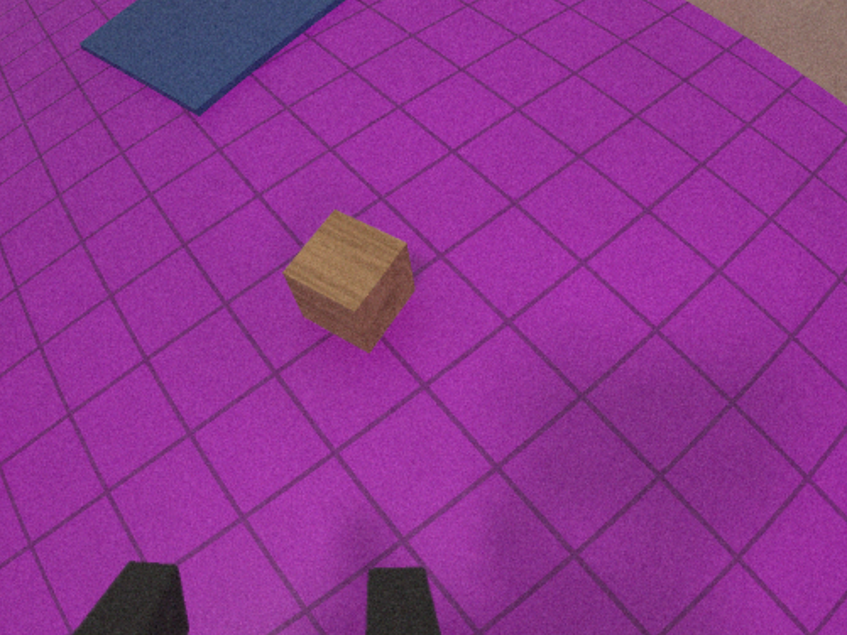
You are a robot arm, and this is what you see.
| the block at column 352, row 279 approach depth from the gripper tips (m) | 0.109 |
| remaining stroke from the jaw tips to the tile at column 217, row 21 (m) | 0.242 |
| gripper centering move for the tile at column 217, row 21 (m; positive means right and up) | (-0.064, 0.141) |
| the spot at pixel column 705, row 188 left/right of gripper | right |
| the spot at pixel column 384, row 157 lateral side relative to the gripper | right |
